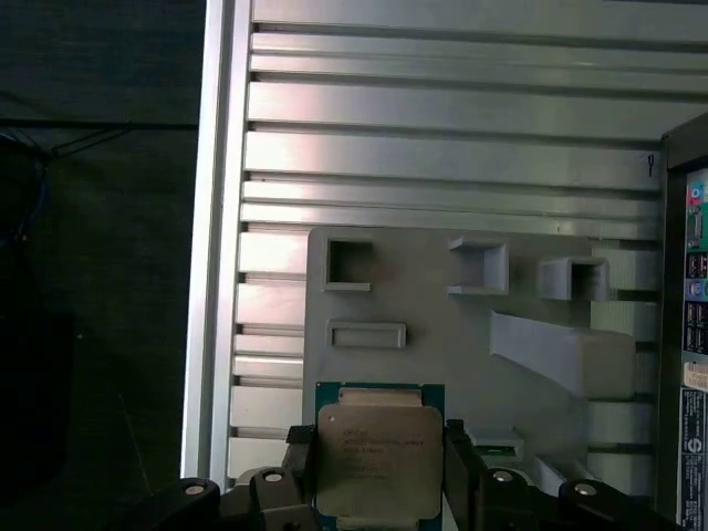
**Compare the depth of point (64, 31) and point (538, 386); which is closer to the camera? Tell me briefly.**
Comparing point (64, 31) with point (538, 386), the nearer to the camera is point (538, 386).

**Compare the depth of point (73, 200) and point (240, 289); which is closer to the camera? Tell me briefly.**
Comparing point (73, 200) with point (240, 289), the nearer to the camera is point (240, 289).

**Compare the depth of point (37, 137) and point (603, 316); which is closer to the camera? Tell me briefly.**
Comparing point (37, 137) with point (603, 316), the nearer to the camera is point (603, 316).

**distance from camera to point (375, 21)? Tell me briefly.**
The estimated depth of point (375, 21) from the camera is 348 millimetres.

**Tell me the distance between point (538, 386) and point (375, 21). Tell me briefly.**
distance from point (538, 386) to point (375, 21) is roughly 313 millimetres

